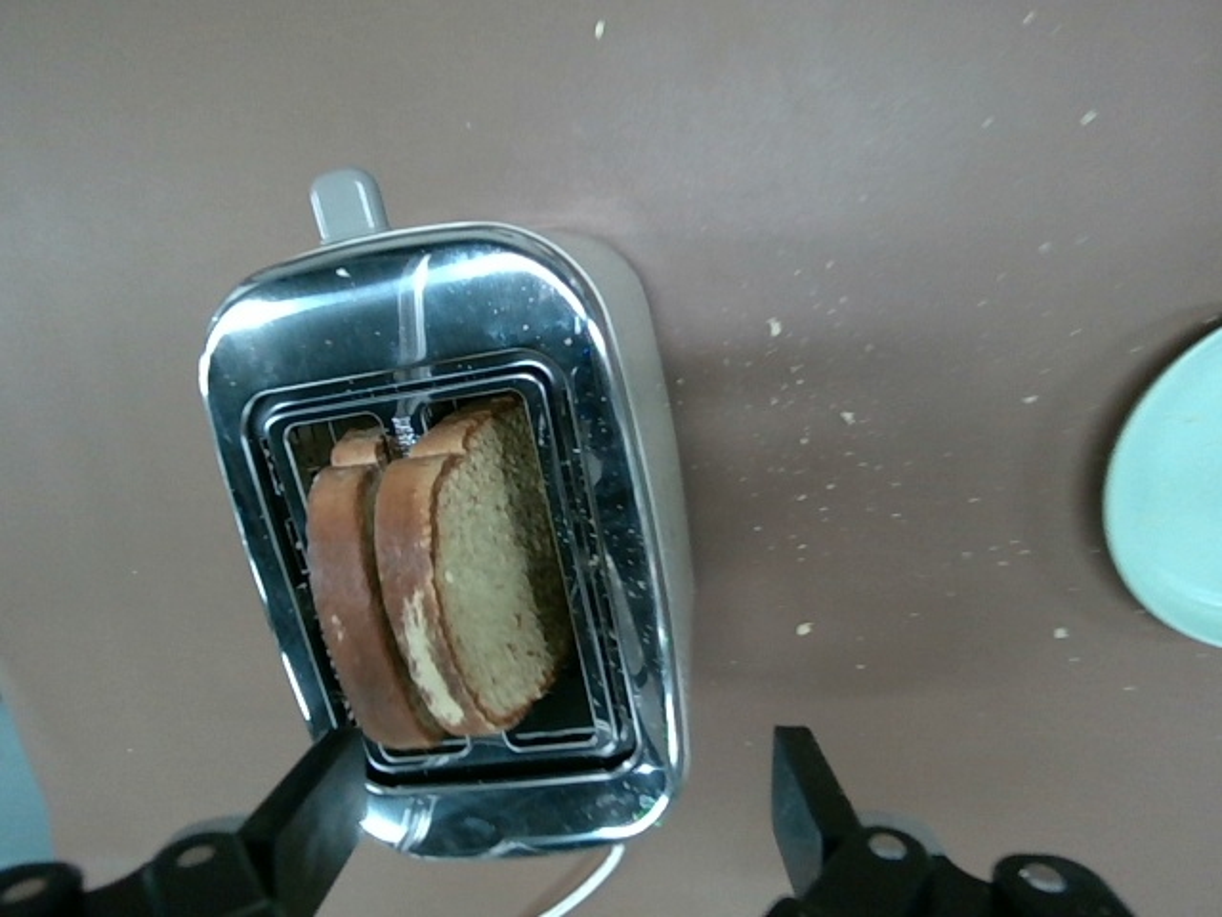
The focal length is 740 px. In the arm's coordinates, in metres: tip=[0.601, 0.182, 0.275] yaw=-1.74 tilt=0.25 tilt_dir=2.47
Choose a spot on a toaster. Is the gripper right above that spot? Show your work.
Toaster: pixel (629, 480)
Spot straight below the gripper: (622, 556)
Gap right in the picture ≈ 0.004 m
Gap up in the picture ≈ 0.027 m
Picture right, in the arm's axes = (cos(yaw), sin(yaw)) = (cos(-1.74), sin(-1.74)) = (-0.168, -0.986)
Picture up, in the arm's axes = (-sin(yaw), cos(yaw)) = (0.986, -0.168)
Move = gap right * picture right + gap up * picture up = 0.004 * (-0.168, -0.986) + 0.027 * (0.986, -0.168) = (0.026, -0.008) m
Target = tip + move = (0.601, 0.182) + (0.026, -0.008) = (0.627, 0.174) m
Distance to move = sqrt(0.026^2 + (-0.008)^2) = 0.027 m
Lined up (within 0.02 m)? 0.027 >= 0.02, so no
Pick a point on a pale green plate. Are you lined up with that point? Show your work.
Pale green plate: pixel (1175, 488)
Spot straight below the gripper: (622, 556)
Gap right in the picture ≈ 0.287 m
Gap up in the picture ≈ -0.031 m, after correcting for the viewing angle (in raw pixels, the point is above the landing spot)
Picture right, in the arm's axes = (cos(yaw), sin(yaw)) = (cos(-1.74), sin(-1.74)) = (-0.168, -0.986)
Picture up, in the arm's axes = (-sin(yaw), cos(yaw)) = (0.986, -0.168)
Move = gap right * picture right + gap up * picture up = 0.287 * (-0.168, -0.986) + (-0.031) * (0.986, -0.168) = (-0.079, -0.278) m
Target = tip + move = (0.601, 0.182) + (-0.079, -0.278) = (0.522, -0.096) m
Distance to move = sqrt((-0.079)^2 + (-0.278)^2) = 0.289 m
Lined up (within 0.02 m)? 0.289 >= 0.02, so no
